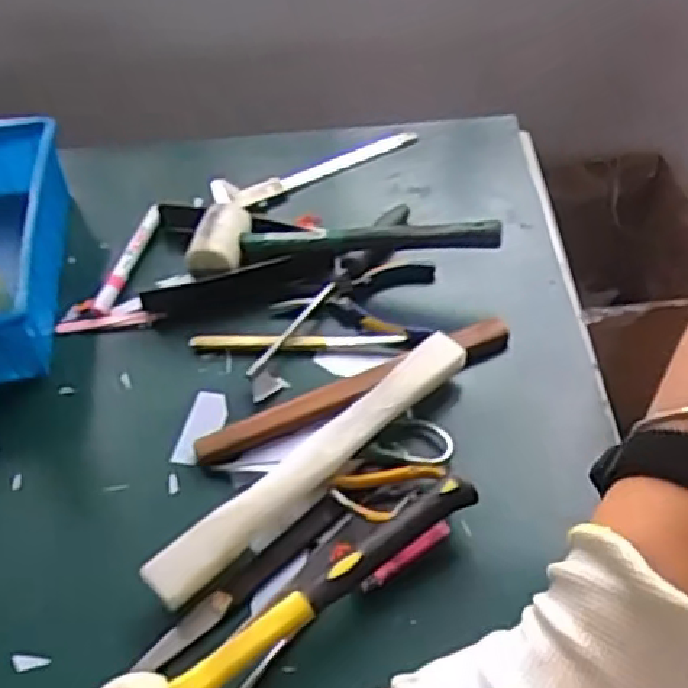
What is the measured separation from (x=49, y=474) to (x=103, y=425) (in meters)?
0.059

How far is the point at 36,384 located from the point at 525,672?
23.04 inches

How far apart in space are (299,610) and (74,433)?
0.891ft

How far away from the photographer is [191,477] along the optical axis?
66.7 cm

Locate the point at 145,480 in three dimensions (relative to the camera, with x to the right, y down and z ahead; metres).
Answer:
(-0.157, 0.108, 0.675)

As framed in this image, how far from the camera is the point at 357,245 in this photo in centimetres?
77.0

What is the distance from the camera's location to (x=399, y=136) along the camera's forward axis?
950mm

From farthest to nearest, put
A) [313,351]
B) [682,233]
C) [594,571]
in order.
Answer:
[682,233], [313,351], [594,571]

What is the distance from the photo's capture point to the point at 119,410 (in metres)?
0.726

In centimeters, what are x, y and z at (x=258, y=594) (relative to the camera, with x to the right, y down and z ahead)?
(-6.0, 17.7, 59.5)

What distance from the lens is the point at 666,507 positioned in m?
0.273

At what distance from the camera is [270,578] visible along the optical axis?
0.602m

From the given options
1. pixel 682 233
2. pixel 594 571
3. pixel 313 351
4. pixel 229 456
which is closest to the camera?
pixel 594 571

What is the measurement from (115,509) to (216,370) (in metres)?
0.151

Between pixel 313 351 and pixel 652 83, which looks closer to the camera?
pixel 313 351

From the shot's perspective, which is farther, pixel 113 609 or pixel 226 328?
pixel 226 328

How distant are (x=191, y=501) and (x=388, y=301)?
0.272m

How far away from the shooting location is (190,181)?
975 millimetres

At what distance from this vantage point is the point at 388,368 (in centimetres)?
70.9

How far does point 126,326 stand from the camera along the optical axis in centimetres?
78.6

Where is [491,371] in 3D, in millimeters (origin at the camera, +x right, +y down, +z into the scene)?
(132, 25, 754)

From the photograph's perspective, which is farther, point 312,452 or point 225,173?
point 225,173

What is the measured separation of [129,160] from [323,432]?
463 millimetres
